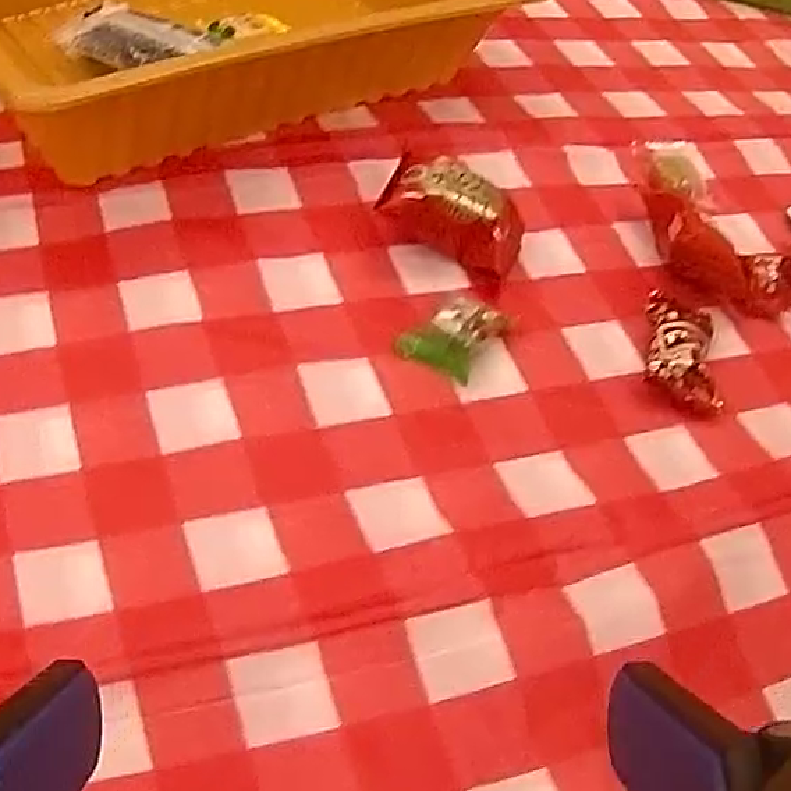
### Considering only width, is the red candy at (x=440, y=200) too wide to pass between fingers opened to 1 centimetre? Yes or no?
Yes.

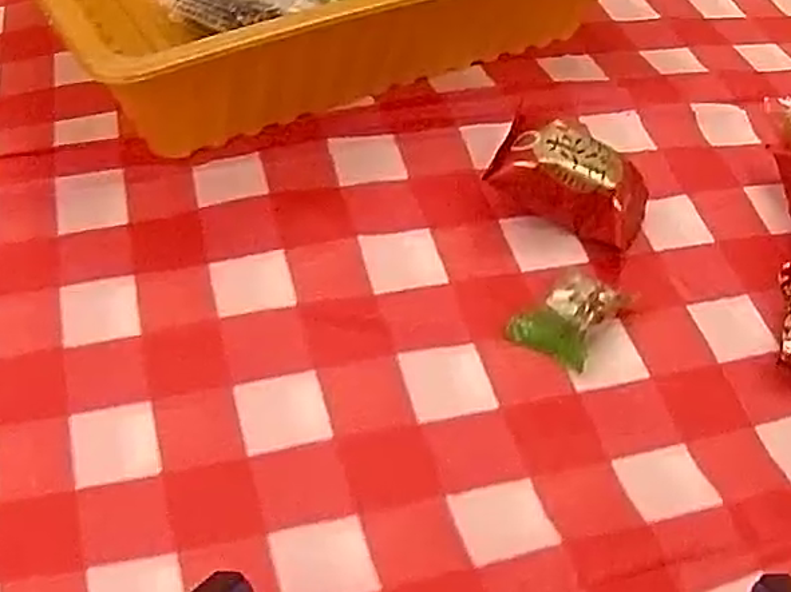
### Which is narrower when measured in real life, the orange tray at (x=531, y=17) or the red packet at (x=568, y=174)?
The red packet.

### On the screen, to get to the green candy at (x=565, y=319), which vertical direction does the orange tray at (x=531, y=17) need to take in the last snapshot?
Down.

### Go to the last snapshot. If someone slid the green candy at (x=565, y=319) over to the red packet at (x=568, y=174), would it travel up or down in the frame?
Up.

